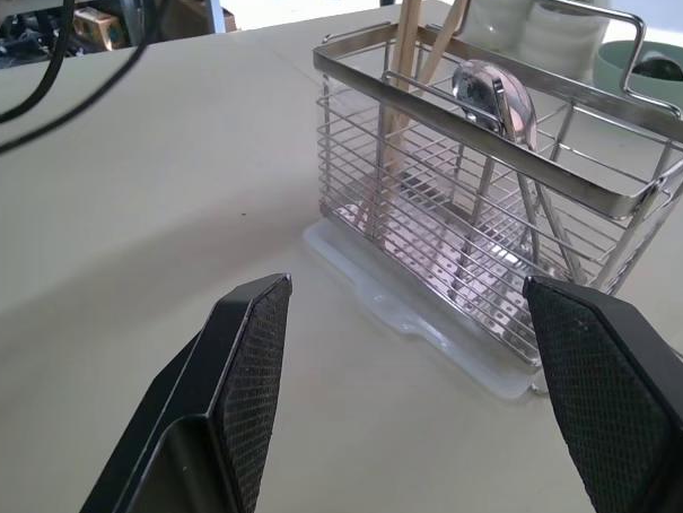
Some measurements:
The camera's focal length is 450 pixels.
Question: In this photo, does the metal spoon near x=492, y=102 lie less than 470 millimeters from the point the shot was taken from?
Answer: yes

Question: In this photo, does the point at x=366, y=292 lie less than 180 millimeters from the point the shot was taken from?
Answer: no

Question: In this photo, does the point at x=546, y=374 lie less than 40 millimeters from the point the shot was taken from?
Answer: no

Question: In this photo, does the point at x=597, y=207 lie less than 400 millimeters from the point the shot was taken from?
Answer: yes

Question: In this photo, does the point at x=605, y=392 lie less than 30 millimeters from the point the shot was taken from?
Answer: no

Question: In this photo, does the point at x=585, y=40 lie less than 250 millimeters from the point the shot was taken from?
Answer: no

